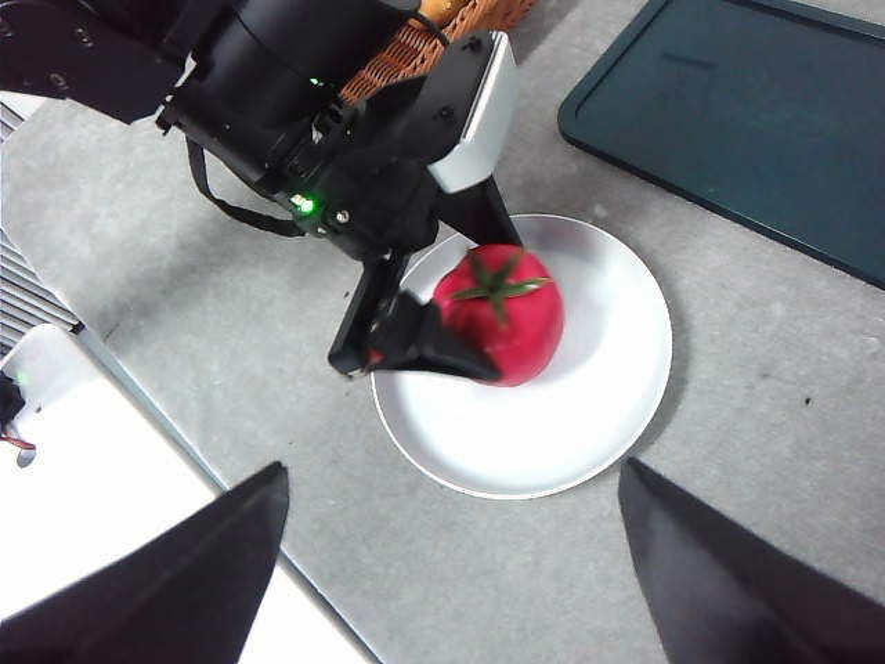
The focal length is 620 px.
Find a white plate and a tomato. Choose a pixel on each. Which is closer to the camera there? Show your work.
White plate: pixel (533, 439), depth ≈ 36.6 cm
Tomato: pixel (499, 300), depth ≈ 32.9 cm
Compare the depths: 32.9 < 36.6
Closer: tomato
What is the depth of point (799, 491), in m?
0.317
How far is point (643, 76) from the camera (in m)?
0.446
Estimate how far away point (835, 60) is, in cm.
40.3
